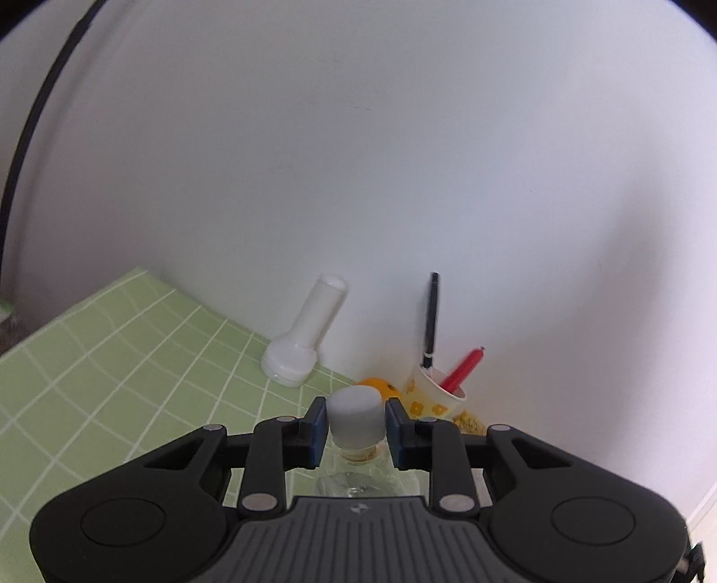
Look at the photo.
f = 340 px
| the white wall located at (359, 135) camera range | 31.3 cm |
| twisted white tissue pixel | Not found |
